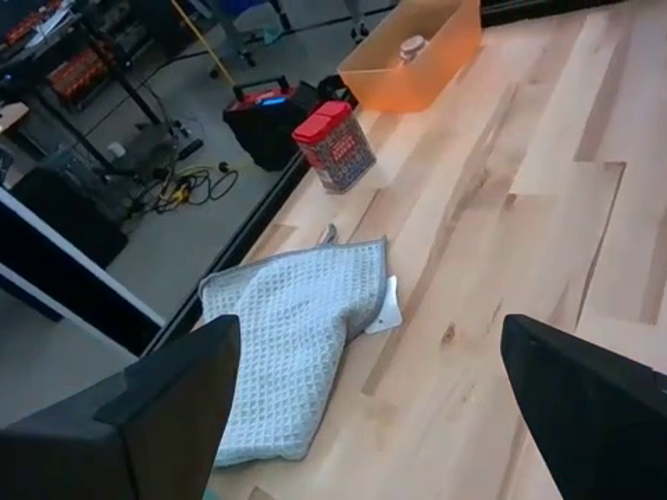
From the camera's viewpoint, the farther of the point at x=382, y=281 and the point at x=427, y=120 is the point at x=427, y=120.
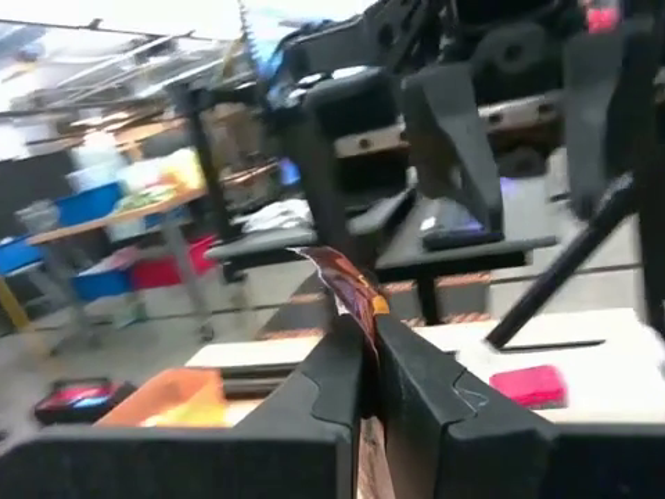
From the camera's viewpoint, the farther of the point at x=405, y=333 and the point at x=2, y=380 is the point at x=2, y=380.
